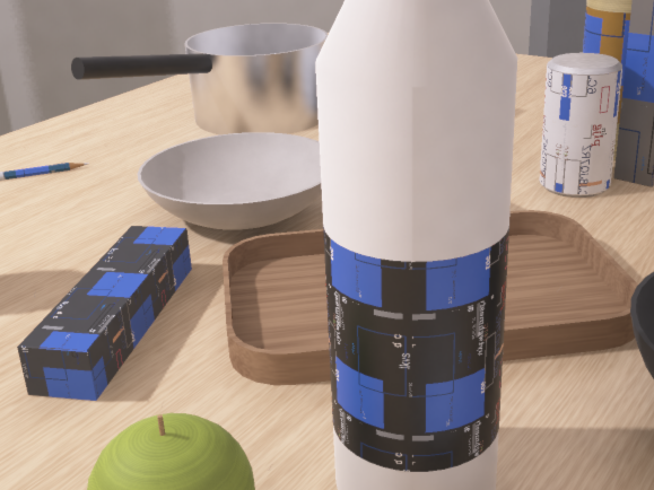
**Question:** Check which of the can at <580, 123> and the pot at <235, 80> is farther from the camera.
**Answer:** The pot.

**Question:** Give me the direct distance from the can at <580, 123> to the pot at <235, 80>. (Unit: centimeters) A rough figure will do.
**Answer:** 39 centimetres.

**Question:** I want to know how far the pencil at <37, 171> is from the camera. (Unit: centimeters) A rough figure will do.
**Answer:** 94 centimetres.

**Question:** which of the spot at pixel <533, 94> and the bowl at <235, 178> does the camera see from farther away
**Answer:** The spot at pixel <533, 94>.

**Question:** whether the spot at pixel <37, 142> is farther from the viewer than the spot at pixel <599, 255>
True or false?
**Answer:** True.

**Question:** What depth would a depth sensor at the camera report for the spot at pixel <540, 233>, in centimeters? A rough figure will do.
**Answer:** 75 centimetres.

